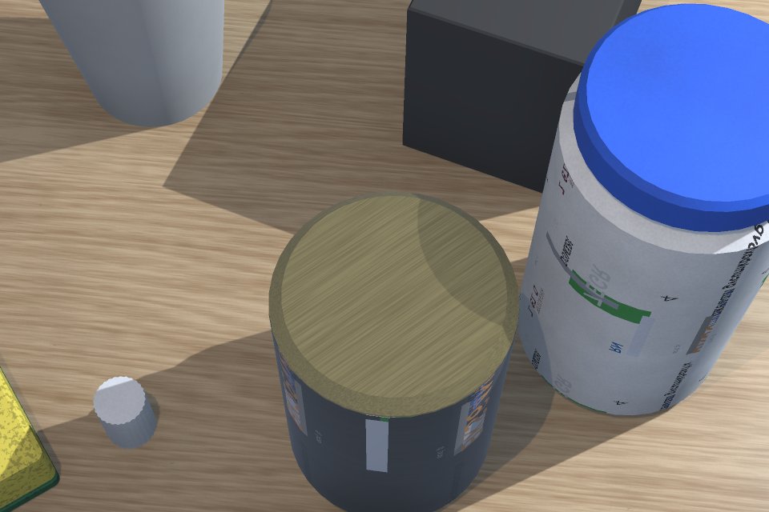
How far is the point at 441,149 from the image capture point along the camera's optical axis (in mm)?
511

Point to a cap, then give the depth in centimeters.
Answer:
(125,412), 43.7 centimeters

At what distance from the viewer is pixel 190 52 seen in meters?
0.484

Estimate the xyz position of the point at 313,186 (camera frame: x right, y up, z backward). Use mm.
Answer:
(-29, 28, -511)

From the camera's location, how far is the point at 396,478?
0.399 m

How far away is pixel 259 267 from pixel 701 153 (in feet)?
0.676

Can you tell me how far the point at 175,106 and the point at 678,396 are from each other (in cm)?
23.1

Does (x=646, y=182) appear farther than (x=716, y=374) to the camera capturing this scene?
No

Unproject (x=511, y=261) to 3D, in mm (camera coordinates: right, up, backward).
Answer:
(50, -2, -495)

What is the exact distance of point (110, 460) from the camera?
45.5 centimetres

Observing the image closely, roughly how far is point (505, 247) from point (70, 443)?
0.183 m

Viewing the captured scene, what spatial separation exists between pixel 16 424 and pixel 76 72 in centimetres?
17.5

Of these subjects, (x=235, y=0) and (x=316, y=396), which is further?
(x=235, y=0)

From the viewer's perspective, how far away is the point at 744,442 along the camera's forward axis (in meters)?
0.460

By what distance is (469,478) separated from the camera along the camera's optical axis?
0.435m

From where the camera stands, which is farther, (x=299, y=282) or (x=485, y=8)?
(x=485, y=8)

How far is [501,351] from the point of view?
0.359 meters

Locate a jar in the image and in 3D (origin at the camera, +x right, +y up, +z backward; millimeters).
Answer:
(652,210), at (73, 12, -342)

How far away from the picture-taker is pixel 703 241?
34.8 centimetres
